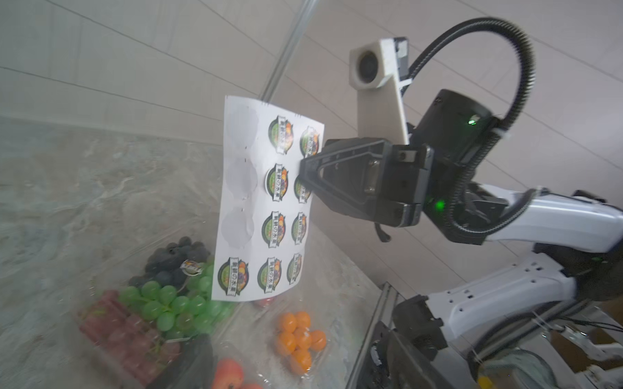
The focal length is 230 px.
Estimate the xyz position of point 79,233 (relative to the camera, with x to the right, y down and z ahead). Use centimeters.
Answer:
(-32.2, 5.1, 30.1)

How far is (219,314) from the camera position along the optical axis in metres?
0.259

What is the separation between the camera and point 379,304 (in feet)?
1.936

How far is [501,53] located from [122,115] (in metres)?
0.901

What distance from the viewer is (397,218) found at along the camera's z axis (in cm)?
20.0

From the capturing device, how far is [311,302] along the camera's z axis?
459mm

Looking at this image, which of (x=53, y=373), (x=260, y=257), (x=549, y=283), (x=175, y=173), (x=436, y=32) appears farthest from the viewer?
(x=436, y=32)

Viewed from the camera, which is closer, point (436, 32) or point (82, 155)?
point (82, 155)

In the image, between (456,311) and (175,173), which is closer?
(456,311)

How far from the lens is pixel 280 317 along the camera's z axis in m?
0.373

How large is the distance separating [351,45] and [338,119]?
19.5 centimetres

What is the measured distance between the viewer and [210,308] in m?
0.252

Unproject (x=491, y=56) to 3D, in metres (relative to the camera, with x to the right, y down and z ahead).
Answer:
(0.421, -0.301, 0.581)

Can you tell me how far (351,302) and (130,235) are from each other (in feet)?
1.503

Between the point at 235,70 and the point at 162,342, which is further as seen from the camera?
the point at 235,70

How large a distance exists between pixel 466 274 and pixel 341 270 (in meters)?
0.341

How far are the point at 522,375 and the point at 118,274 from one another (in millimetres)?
795

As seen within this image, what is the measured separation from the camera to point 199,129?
0.721 metres

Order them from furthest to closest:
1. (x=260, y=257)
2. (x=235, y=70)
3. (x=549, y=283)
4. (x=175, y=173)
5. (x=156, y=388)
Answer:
(x=235, y=70)
(x=175, y=173)
(x=549, y=283)
(x=260, y=257)
(x=156, y=388)

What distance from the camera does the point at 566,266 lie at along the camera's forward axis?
0.350 m

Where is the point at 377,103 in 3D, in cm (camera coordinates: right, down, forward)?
(6.1, -7.9, 22.4)

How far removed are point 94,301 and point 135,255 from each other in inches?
3.08

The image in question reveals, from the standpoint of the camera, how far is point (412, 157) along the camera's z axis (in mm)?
208
